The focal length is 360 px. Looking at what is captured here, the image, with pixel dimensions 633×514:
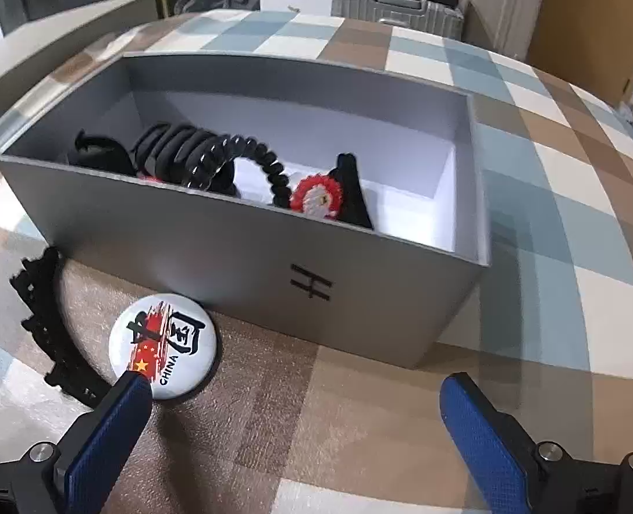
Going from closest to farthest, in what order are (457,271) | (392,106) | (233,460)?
1. (457,271)
2. (233,460)
3. (392,106)

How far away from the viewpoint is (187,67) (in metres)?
0.157

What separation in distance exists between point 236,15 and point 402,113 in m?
0.395

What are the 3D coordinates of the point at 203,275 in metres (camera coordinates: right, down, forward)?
(-0.038, 0.006, 0.116)

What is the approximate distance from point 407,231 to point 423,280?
3.25 inches

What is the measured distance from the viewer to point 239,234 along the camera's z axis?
3.67 inches

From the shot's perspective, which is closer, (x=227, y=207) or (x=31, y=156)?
(x=227, y=207)

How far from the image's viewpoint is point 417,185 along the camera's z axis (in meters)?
0.177

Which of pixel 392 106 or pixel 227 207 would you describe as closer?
pixel 227 207

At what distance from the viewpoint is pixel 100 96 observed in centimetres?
15.1

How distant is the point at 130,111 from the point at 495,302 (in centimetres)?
21.9

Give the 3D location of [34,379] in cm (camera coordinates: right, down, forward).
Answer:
(-11.8, 5.1, 10.9)

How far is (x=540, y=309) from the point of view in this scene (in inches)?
5.70

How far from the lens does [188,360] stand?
11.9 cm

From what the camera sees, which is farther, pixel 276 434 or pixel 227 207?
pixel 276 434

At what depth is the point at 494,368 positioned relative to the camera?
127 millimetres

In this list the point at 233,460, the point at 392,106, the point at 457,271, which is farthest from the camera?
the point at 392,106

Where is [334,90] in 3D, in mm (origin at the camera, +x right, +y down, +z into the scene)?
(9, -76, 151)

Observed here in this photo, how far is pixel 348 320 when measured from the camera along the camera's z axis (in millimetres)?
111

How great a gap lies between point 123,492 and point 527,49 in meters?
1.672

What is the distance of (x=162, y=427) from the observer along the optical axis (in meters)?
0.107

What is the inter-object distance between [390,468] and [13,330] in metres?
0.173

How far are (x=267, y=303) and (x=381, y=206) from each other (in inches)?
3.35
